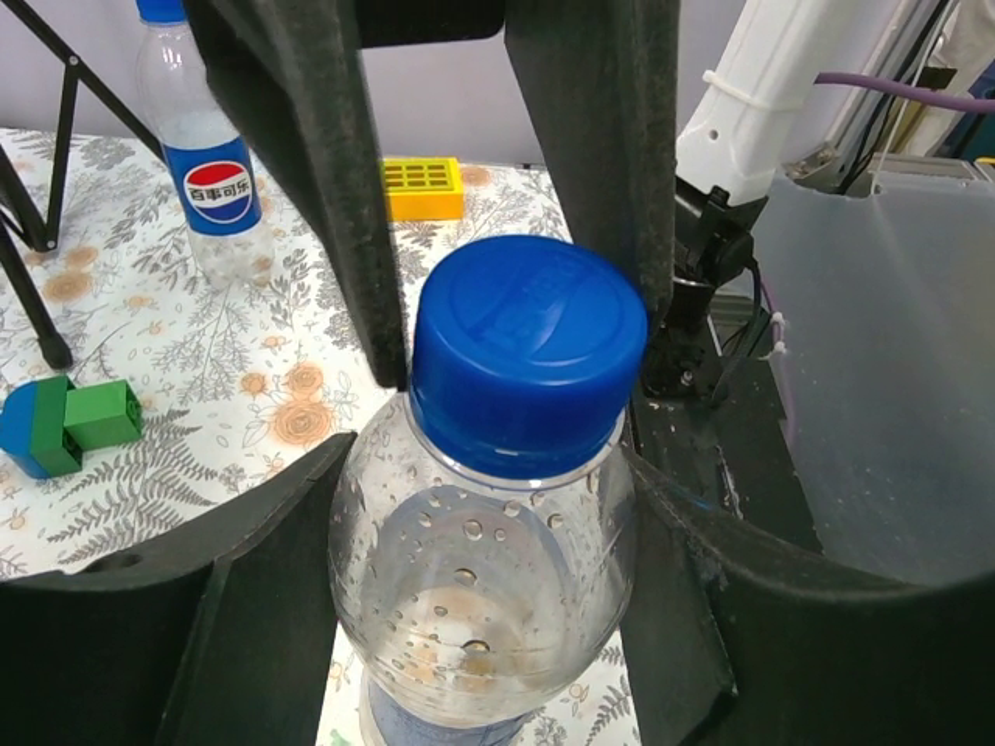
The way the round blue plastic screw cap at (x=530, y=330) must go, vertically in the frame, to land at the blue-and-white label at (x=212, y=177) is up.
Taking the blue-and-white label as reference, the bottle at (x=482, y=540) appears on the right side in the photo.
Horizontally in the image, the blue-and-white label is, relative to the round blue plastic screw cap at (x=530, y=330), to the left.
Distance to the camera of the round blue plastic screw cap at (x=530, y=330), compared with the blue-and-white label: closer.
In terms of distance from the viewer, the bottle is, compared with the blue-and-white label, closer.
